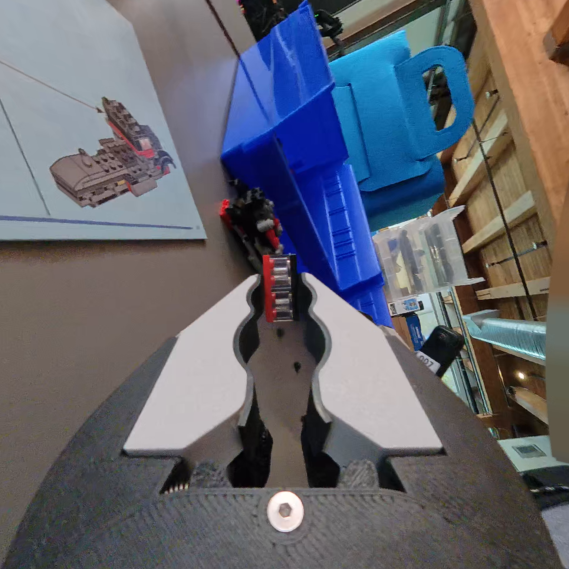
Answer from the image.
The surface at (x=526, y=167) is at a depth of 3.485 metres.
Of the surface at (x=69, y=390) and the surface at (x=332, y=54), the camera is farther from the surface at (x=332, y=54).
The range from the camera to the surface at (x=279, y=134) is 0.503 metres.
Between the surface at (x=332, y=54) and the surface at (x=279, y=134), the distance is 4.410 metres.
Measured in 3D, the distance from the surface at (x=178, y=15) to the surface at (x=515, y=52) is 4.654 metres.
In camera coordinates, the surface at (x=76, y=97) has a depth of 0.127 metres.
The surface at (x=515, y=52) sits 3.450 metres from the camera.
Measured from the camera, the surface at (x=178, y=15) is 0.265 metres away.
